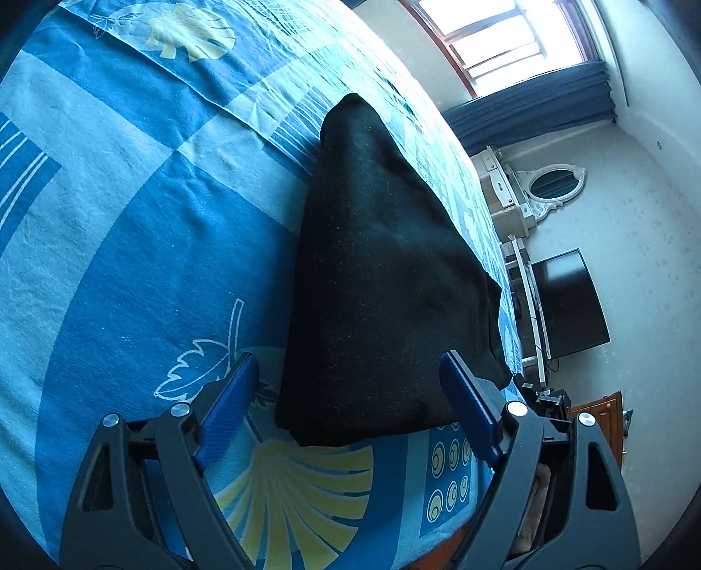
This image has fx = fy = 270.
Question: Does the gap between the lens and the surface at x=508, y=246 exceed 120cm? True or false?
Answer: true

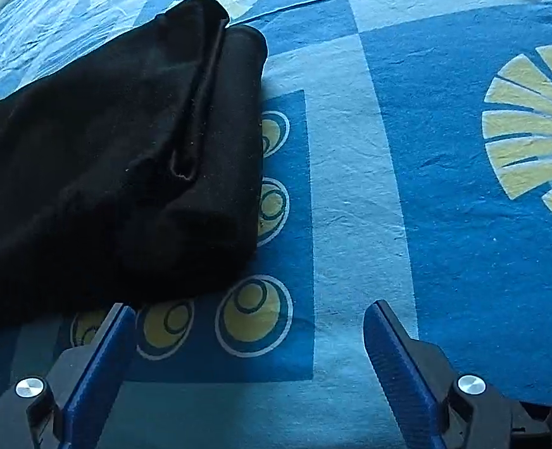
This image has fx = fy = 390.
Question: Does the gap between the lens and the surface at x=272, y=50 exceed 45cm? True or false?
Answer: false

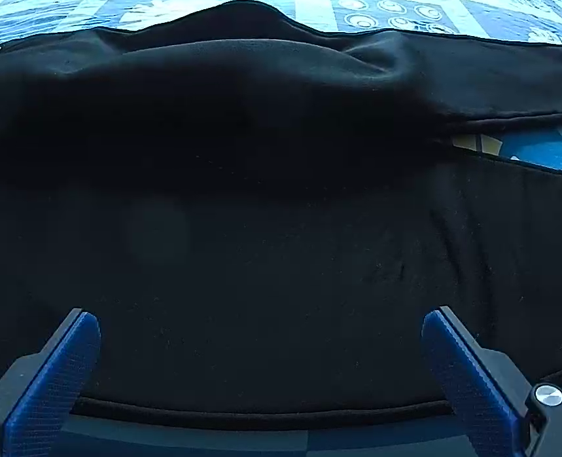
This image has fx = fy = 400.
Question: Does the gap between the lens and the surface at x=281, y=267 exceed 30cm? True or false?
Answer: false

